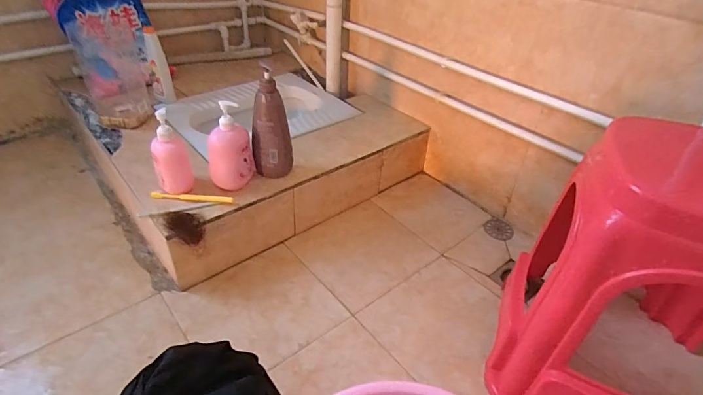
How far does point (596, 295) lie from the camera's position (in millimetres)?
543

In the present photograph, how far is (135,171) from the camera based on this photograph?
914mm

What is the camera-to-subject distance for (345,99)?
1.317 metres

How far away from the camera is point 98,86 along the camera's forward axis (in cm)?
115.4

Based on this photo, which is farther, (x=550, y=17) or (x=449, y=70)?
(x=449, y=70)

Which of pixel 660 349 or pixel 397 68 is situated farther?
pixel 397 68

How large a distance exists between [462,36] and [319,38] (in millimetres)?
561

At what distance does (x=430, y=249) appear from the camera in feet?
3.317

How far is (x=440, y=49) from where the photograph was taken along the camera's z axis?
1051 mm

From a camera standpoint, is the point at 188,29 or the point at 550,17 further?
the point at 188,29

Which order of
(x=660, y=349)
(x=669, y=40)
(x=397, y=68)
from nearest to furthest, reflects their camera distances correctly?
(x=669, y=40) < (x=660, y=349) < (x=397, y=68)

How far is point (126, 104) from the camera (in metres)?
1.076

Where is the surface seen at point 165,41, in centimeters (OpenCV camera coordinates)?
(-63.7, -53.6, 137.3)

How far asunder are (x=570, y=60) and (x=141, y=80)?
1.064 metres

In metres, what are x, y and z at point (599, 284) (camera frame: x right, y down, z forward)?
(0.332, 0.117, 0.536)

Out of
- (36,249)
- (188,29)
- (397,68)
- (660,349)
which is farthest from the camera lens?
(188,29)

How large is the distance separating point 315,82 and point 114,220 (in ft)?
2.477

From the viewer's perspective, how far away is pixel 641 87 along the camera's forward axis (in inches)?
29.76

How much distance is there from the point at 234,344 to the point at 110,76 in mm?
875

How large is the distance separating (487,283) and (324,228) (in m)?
0.419

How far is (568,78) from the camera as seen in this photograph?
2.783 ft

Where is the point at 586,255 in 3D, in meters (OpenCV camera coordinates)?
(0.318, 0.079, 0.542)

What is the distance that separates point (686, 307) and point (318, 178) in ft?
2.640
